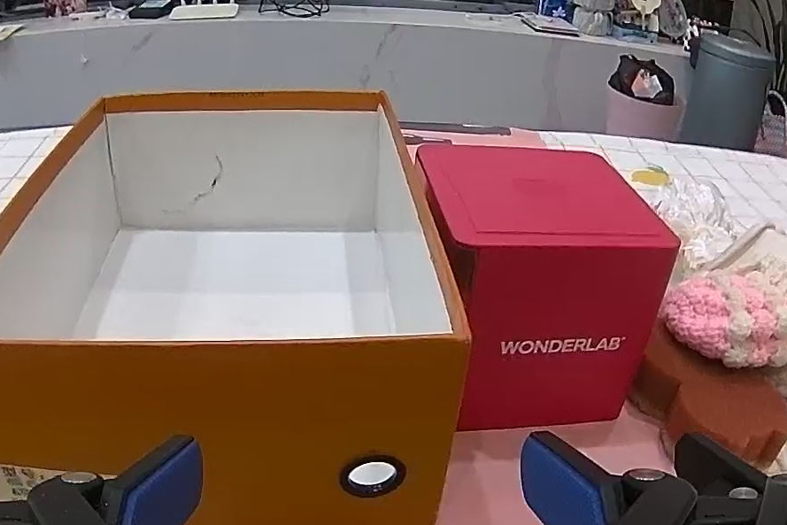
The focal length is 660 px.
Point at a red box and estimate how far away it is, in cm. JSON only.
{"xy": [561, 261], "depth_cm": 28.4}
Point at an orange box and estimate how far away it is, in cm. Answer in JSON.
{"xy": [227, 269], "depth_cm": 45.5}
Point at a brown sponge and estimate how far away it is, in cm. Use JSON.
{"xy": [684, 389], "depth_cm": 32.0}
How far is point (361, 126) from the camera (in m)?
0.46
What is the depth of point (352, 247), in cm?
48.1
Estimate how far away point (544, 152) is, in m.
0.37
